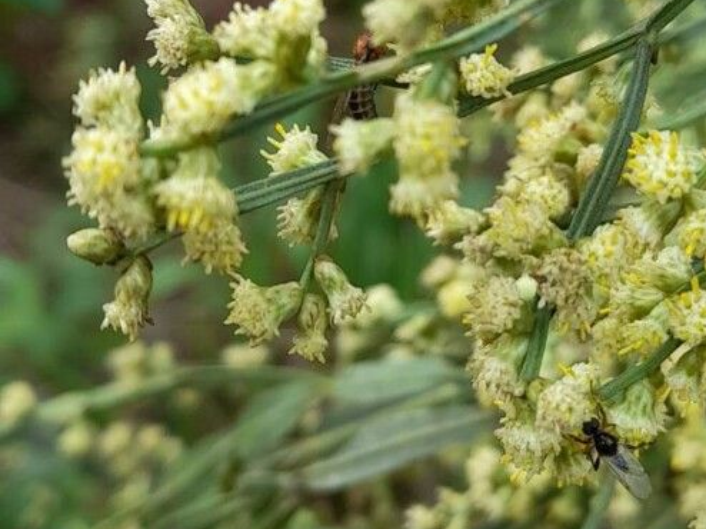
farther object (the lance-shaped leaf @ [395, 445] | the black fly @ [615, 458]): The lance-shaped leaf.
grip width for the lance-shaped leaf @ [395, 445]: 0.7 centimeters.
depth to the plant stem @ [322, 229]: 16.5 centimeters.
